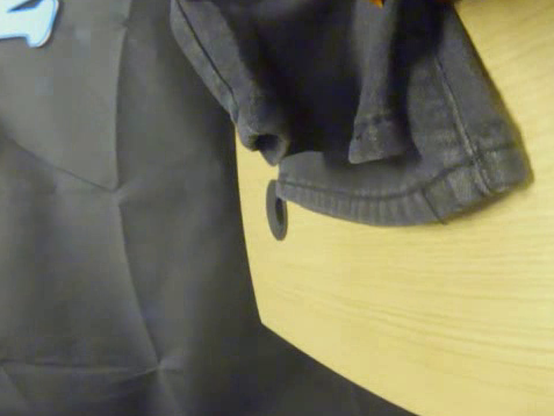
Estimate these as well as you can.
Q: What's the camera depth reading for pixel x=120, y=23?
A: 63.4 cm.
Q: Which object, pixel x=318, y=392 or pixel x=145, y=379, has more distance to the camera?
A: Pixel x=318, y=392.
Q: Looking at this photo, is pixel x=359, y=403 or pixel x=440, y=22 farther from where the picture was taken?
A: Pixel x=359, y=403.
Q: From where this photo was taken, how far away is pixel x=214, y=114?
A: 69.8 cm.
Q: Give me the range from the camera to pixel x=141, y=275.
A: 69.0 cm.
